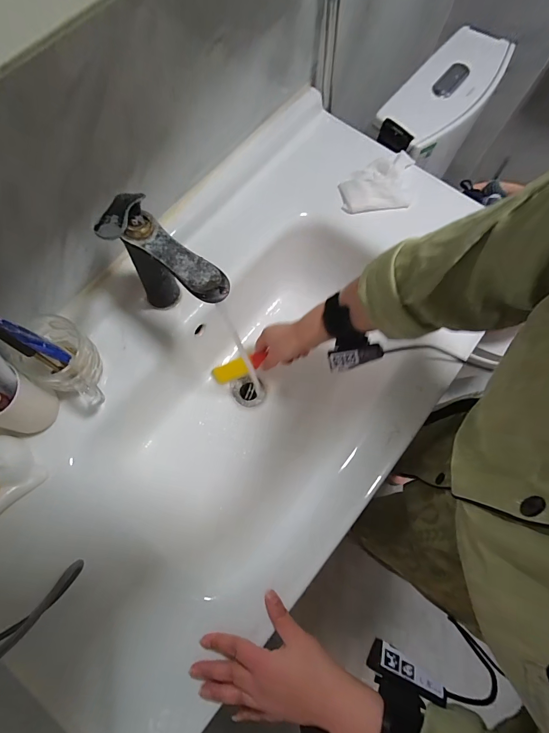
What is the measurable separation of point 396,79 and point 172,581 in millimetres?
1445

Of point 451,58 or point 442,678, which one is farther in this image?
point 442,678

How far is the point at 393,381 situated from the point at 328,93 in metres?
0.531

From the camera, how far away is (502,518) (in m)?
0.250

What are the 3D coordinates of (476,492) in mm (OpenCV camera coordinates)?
(165, 108, 275)

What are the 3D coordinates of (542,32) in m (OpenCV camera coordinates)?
(0.617, -0.762, 0.936)

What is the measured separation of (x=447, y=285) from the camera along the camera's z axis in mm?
349

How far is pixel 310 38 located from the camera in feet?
1.961

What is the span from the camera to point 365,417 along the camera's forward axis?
0.478 m

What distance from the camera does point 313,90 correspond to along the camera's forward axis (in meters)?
0.653

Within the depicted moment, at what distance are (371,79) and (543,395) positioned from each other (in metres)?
1.200

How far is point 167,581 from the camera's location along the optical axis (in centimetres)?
42.5

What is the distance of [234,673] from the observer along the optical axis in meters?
0.320

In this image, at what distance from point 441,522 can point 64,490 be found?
527mm

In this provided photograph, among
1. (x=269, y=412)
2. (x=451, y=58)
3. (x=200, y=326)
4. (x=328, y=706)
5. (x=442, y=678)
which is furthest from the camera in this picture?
(x=442, y=678)

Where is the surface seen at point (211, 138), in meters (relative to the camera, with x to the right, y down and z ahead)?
(-0.097, -0.325, 0.534)

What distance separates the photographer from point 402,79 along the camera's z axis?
3.811ft

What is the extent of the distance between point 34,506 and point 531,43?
1.440 meters

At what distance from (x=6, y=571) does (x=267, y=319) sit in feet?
1.809

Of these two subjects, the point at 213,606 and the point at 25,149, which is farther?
the point at 213,606

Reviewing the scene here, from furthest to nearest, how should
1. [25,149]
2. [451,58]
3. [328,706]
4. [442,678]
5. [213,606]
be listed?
[442,678], [451,58], [213,606], [25,149], [328,706]

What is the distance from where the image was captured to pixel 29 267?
1.281 ft

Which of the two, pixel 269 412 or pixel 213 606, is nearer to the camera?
pixel 213 606
